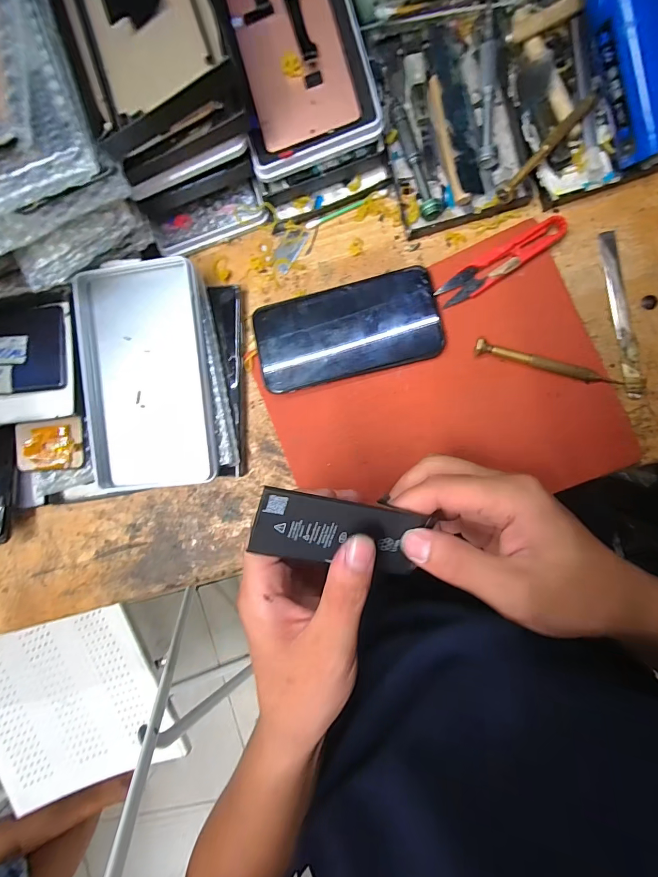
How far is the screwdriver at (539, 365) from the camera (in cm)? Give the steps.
Opposite edges: (474, 346), (622, 382)
Actual size across the line of sight ≈ 11.6 cm
Size in pixels = √((622 - 474)² + (382 - 346)²) = 152 px
Focal length ≈ 390 px
Depth = focal length · actual size / size in pixels = 390 · 11.6 / 152 = 29.8 cm
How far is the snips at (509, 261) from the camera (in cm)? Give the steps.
Opposite edges: (437, 298), (564, 218)
Actual size across the line of sight ≈ 11.7 cm
Size in pixels = √((564 - 437)² + (298 - 218)²) = 150 px
Depth = focal length · actual size / size in pixels = 390 · 11.7 / 150 = 30.4 cm
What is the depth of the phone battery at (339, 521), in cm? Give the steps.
Opposite edges: (259, 502), (431, 527)
Actual size across the line of sight ≈ 9.9 cm
Size in pixels = √((431 - 259)² + (527 - 502)²) = 174 px
Depth = focal length · actual size / size in pixels = 390 · 9.9 / 174 = 22.2 cm
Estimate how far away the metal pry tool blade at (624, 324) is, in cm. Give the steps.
Opposite edges: (604, 231), (637, 397)
Actual size across the line of sight ≈ 12.8 cm
Size in pixels = √((637 - 604)² + (397 - 231)²) = 169 px
Depth = focal length · actual size / size in pixels = 390 · 12.8 / 169 = 29.5 cm
